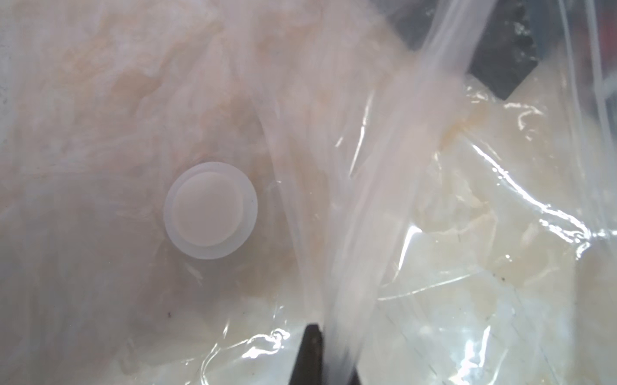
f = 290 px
depth from camera for point (249, 30) 20.2cm
depth from camera for point (532, 207) 17.0cm
depth from camera for point (436, 145) 18.0cm
depth from camera for point (125, 268) 19.0cm
depth from camera for point (23, 215) 20.1cm
depth from camera for point (88, 16) 21.6cm
How far are point (578, 290) and point (125, 268) from each other? 27.1cm
What's the depth to point (578, 290)? 16.4cm
